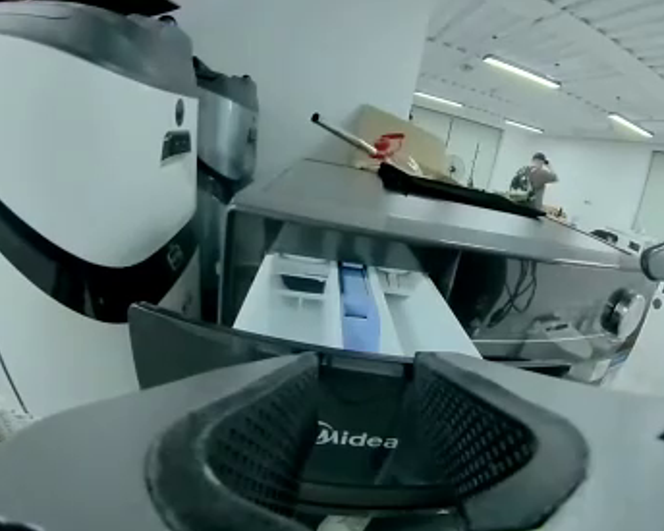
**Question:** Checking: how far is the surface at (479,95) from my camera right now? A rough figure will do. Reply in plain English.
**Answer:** The range from the camera to the surface at (479,95) is 3.89 m.

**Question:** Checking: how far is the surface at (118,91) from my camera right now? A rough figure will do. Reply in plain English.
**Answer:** The range from the camera to the surface at (118,91) is 0.32 m.

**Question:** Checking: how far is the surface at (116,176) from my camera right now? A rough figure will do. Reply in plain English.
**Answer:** The range from the camera to the surface at (116,176) is 0.37 m.

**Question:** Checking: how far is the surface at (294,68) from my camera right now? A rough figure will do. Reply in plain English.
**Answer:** The range from the camera to the surface at (294,68) is 1.32 m.

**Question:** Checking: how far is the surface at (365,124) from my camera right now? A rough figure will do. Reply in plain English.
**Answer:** The range from the camera to the surface at (365,124) is 1.41 m.

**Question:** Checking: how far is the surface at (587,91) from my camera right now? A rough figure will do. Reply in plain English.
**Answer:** The range from the camera to the surface at (587,91) is 2.67 m.

